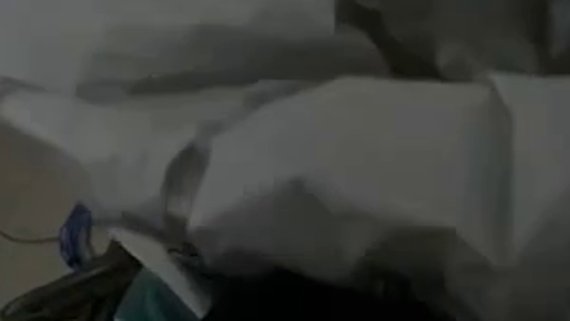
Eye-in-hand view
The picture puts point (44,272) at a depth of 1.3 meters.
The picture puts point (48,223) at a depth of 1.3 meters.
The picture puts point (2,264) at a depth of 1.3 meters.
The picture puts point (133,302) at a depth of 0.3 meters.
The picture puts point (103,312) at a depth of 0.4 meters.
The picture puts point (137,295) at a depth of 0.3 meters.
Relative to the camera, point (33,209) sits at a depth of 1.3 meters.
The vector from point (2,264) to point (103,312) has a length of 1.1 meters.
